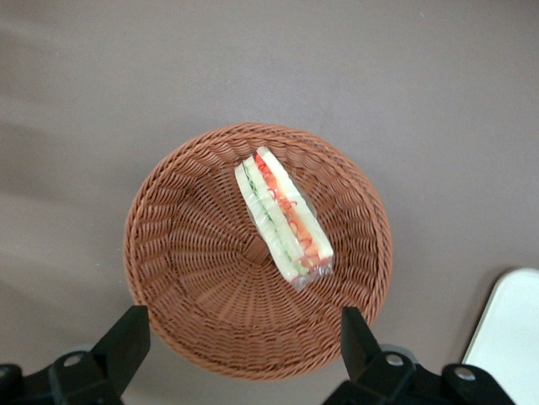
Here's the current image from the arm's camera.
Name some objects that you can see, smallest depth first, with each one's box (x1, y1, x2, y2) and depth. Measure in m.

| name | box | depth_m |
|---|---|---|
| wrapped sandwich | [235, 147, 334, 291] | 0.278 |
| brown wicker basket | [125, 123, 392, 380] | 0.404 |
| white rectangular board | [463, 268, 539, 405] | 0.421 |

